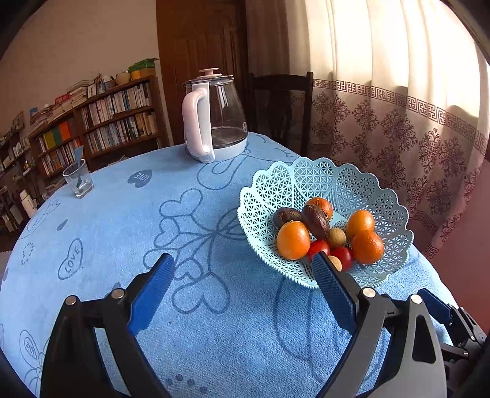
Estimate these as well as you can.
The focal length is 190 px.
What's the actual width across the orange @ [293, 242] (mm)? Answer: 35 mm
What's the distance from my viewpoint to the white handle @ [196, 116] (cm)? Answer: 30.1 cm
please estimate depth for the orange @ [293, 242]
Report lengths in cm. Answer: 18.2 cm
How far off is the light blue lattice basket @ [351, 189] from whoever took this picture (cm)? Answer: 25.8 cm
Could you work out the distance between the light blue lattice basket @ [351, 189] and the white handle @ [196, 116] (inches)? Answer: 11.3 in
